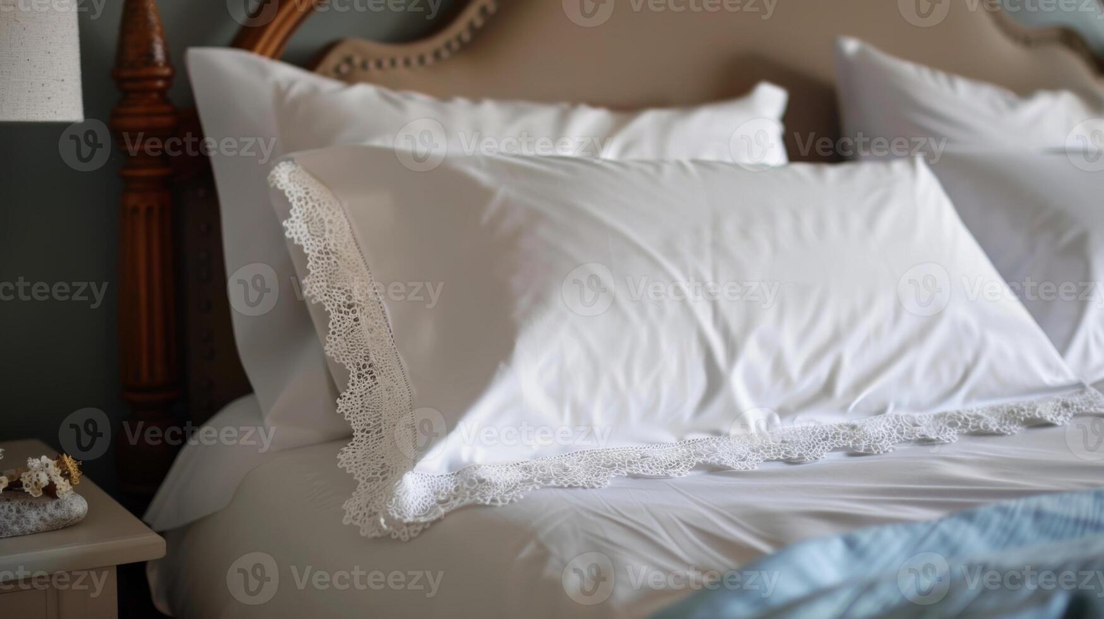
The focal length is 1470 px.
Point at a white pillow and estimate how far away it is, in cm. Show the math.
Pixel: (647, 319)
Edges: (309, 293), (1051, 346)
Size in the image = sqrt((1051 - 309)**2 + (346 - 293)**2) = 744 px
Real size ~ 66.0 cm
Distance = focal length * real size / size in the image = 1470 * 66.0 / 744 = 130.4 cm
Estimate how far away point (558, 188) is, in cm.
133.4
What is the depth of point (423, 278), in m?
1.279
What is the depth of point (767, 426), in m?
1.310
